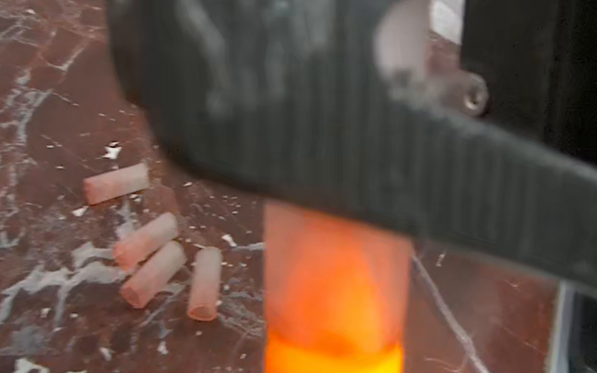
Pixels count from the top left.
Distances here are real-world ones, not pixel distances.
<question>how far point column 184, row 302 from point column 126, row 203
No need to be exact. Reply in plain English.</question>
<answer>Around 74 mm.</answer>
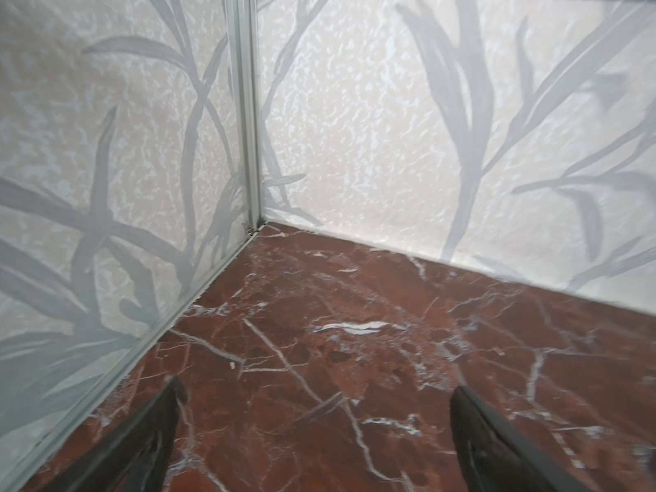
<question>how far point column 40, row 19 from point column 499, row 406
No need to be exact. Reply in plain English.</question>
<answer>Around 535 mm.</answer>
